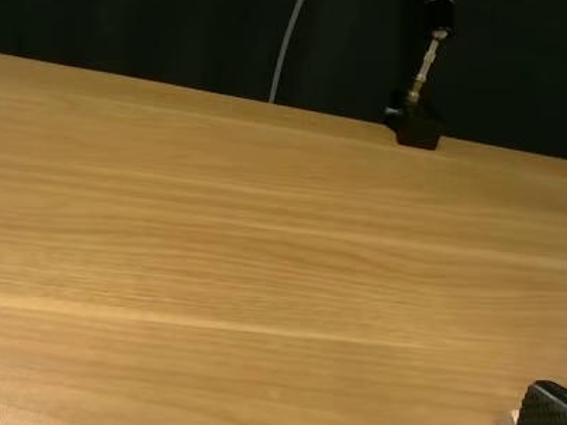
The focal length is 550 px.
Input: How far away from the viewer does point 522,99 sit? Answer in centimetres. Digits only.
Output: 75.2
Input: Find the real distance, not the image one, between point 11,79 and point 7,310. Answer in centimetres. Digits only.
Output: 30.8
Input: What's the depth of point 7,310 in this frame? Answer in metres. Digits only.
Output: 0.281
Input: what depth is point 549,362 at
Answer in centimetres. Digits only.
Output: 36.4
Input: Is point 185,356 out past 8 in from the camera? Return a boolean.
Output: true
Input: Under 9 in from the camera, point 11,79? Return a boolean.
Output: false
